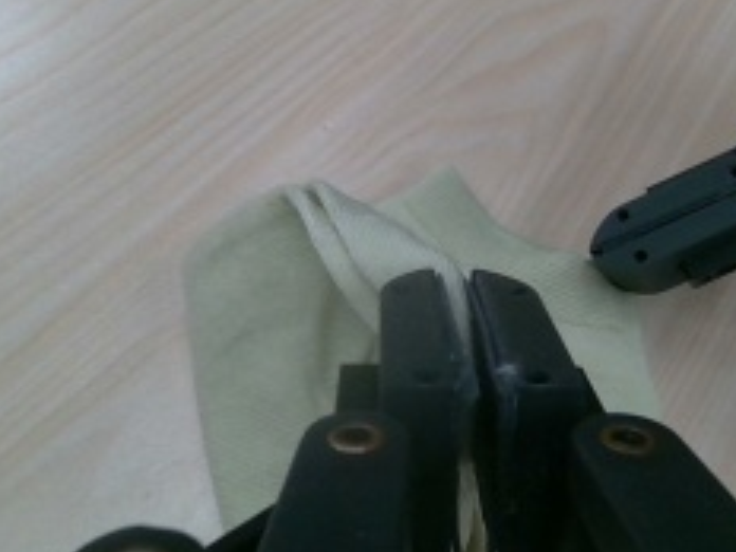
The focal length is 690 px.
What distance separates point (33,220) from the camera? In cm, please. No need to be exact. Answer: Estimated at 18 centimetres.
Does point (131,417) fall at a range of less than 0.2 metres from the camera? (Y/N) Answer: Y.
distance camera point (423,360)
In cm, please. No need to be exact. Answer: The depth is 8 centimetres.
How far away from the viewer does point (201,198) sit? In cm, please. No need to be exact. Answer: Maybe 19 centimetres.
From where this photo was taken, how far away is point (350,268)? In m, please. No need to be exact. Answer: I'd say 0.14 metres.
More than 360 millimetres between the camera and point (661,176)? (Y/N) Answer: N.
